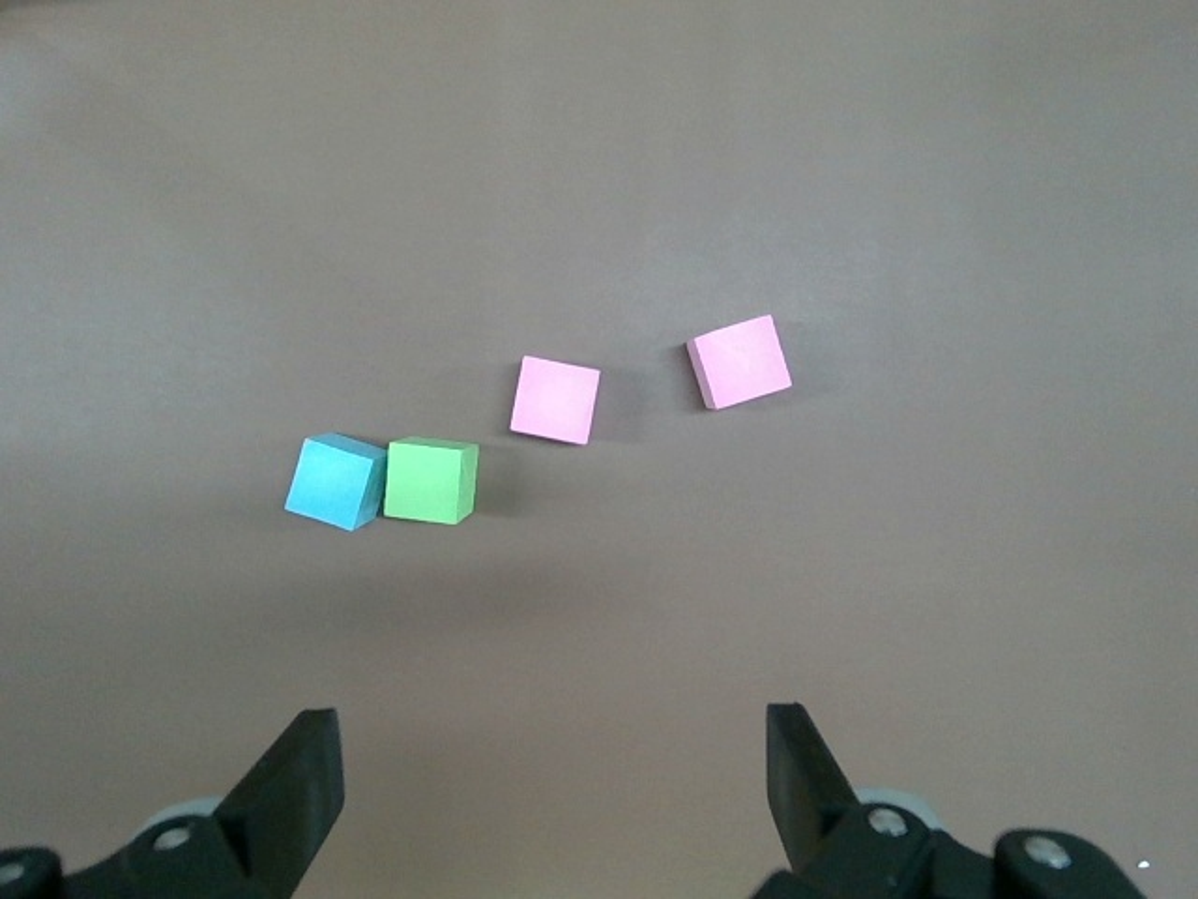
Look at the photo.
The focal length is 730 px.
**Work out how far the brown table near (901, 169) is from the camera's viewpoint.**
The camera is 60.5 centimetres from the brown table.

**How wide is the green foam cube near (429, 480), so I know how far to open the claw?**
I'd put it at 7.5 centimetres.

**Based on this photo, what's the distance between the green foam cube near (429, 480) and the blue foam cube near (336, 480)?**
The distance is about 7.6 centimetres.

